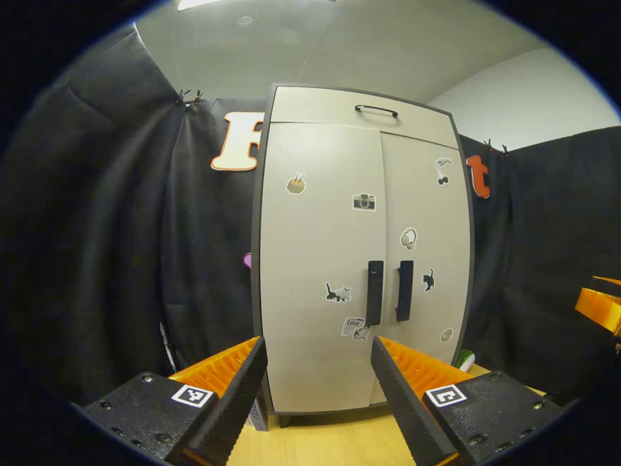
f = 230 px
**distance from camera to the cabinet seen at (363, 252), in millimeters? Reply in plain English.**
Looks like 396 mm.

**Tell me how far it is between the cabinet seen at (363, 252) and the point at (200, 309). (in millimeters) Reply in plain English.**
I get 606 mm.

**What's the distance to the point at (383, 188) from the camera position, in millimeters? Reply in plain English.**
417 mm or so.

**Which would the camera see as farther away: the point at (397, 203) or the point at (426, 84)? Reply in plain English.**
The point at (426, 84) is further.

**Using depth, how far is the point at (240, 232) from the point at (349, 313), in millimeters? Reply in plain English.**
Looks like 482 mm.

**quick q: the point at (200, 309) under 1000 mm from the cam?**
yes

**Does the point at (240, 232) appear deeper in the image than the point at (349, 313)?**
yes

